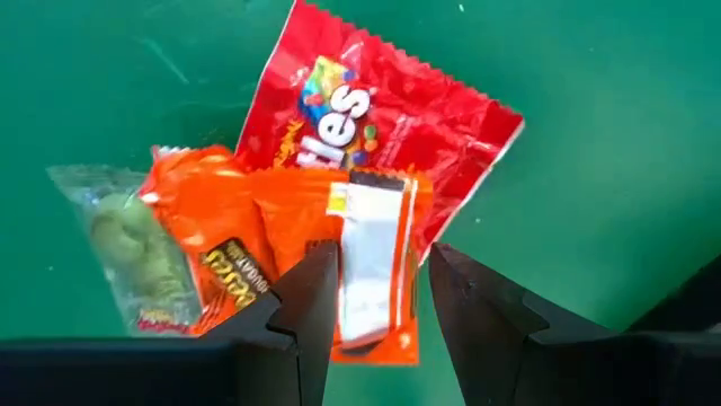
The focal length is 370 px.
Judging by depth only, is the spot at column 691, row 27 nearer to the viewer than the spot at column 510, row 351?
no
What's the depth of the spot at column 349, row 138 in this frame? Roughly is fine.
11 centimetres
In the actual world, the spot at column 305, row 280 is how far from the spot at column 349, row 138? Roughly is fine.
4 centimetres
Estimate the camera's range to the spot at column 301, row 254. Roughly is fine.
11 centimetres
